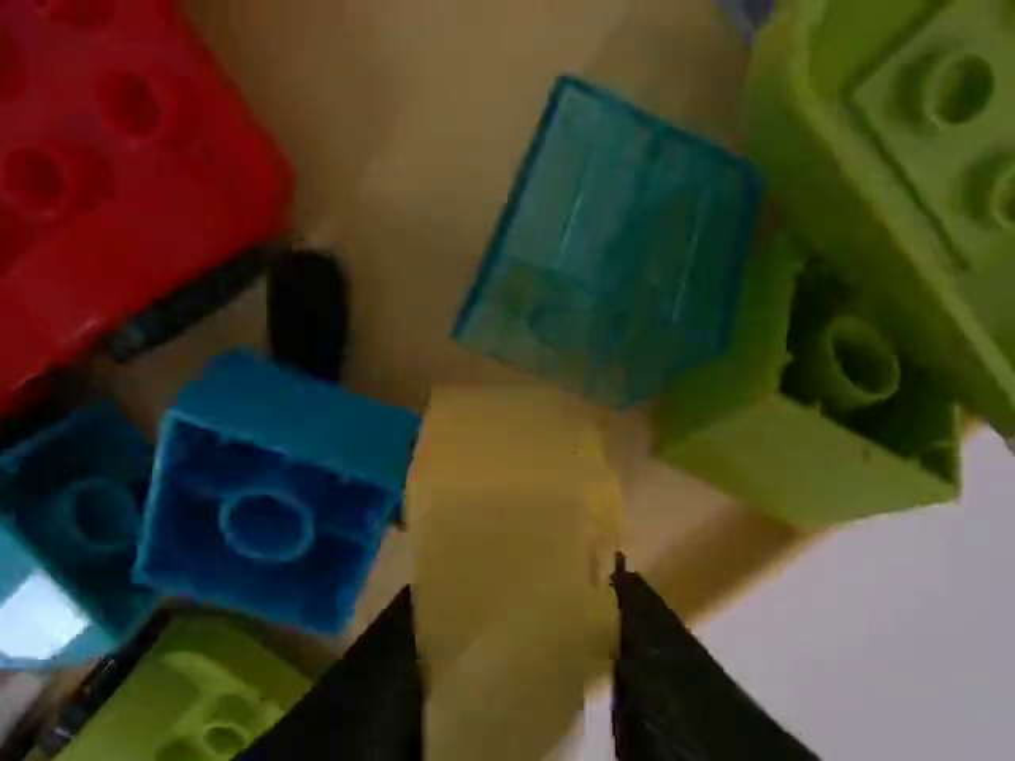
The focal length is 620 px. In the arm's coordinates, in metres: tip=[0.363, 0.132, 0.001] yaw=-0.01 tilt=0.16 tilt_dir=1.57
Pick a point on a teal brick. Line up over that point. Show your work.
Teal brick: pixel (609, 238)
Where the gripper would land: (524, 611)
Error right in the picture ≈ 0.011 m
Error up in the picture ≈ 0.055 m
Picture right, in the arm's axes = (cos(yaw), sin(yaw)) = (cos(-0.01), sin(-0.01)) = (1.000, -0.010)
Picture up, in the arm's axes = (-sin(yaw), cos(yaw)) = (0.010, 1.000)
Move = error right * picture right + error up * picture up = 0.011 * (1.000, -0.010) + 0.055 * (0.010, 1.000) = (0.012, 0.055) m
Goal = tip + move = (0.363, 0.132) + (0.012, 0.055) = (0.375, 0.187) m
Distance to move = sqrt(0.012^2 + 0.055^2) = 0.056 m
Already lined up (within 0.02 m)? 0.056 >= 0.02, so no
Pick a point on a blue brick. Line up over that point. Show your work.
Blue brick: pixel (270, 490)
Where the gripper would land: (524, 611)
Error right in the picture ≈ -0.035 m
Error up in the picture ≈ 0.022 m
Picture right, in the arm's axes = (cos(yaw), sin(yaw)) = (cos(-0.01), sin(-0.01)) = (1.000, -0.010)
Picture up, in the arm's axes = (-sin(yaw), cos(yaw)) = (0.010, 1.000)
Move = error right * picture right + error up * picture up = -0.035 * (1.000, -0.010) + 0.022 * (0.010, 1.000) = (-0.035, 0.022) m
Goal = tip + move = (0.363, 0.132) + (-0.035, 0.022) = (0.328, 0.154) m
Distance to move = sqrt((-0.035)^2 + 0.022^2) = 0.041 m
Already lined up (within 0.02 m)? 0.041 >= 0.02, so no
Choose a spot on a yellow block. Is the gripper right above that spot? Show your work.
Yellow block: pixel (517, 531)
Where the gripper would land: (524, 611)
Error right in the picture ≈ -0.001 m
Error up in the picture ≈ 0.026 m
Picture right, in the arm's axes = (cos(yaw), sin(yaw)) = (cos(-0.01), sin(-0.01)) = (1.000, -0.010)
Picture up, in the arm's axes = (-sin(yaw), cos(yaw)) = (0.010, 1.000)
Move = error right * picture right + error up * picture up = -0.001 * (1.000, -0.010) + 0.026 * (0.010, 1.000) = (-0.001, 0.026) m
Goal = tip + move = (0.363, 0.132) + (-0.001, 0.026) = (0.362, 0.158) m
Distance to move = sqrt((-0.001)^2 + 0.026^2) = 0.026 m
Lined up (within 0.02 m)? 0.026 >= 0.02, so no
